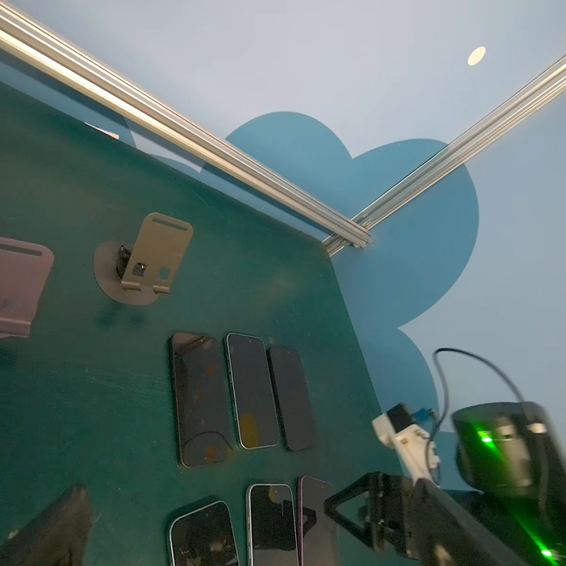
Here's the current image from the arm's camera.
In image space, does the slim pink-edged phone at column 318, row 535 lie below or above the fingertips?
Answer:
below
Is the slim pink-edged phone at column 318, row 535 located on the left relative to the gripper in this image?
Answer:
no
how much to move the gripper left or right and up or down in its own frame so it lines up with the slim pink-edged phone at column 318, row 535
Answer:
right: 0.092m, down: 0.337m
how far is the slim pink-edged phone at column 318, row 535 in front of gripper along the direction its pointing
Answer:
roughly 0.188m
